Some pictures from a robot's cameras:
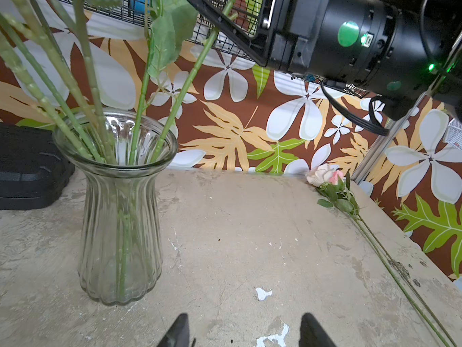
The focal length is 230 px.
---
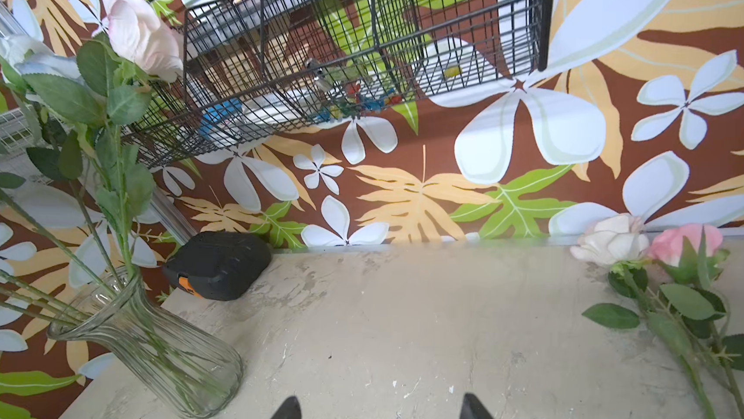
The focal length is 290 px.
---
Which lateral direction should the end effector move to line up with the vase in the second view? left
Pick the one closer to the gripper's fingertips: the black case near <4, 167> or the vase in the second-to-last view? vase
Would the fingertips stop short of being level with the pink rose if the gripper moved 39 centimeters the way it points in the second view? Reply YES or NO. NO.
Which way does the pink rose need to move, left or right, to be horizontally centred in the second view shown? right
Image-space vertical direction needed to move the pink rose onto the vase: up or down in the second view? down
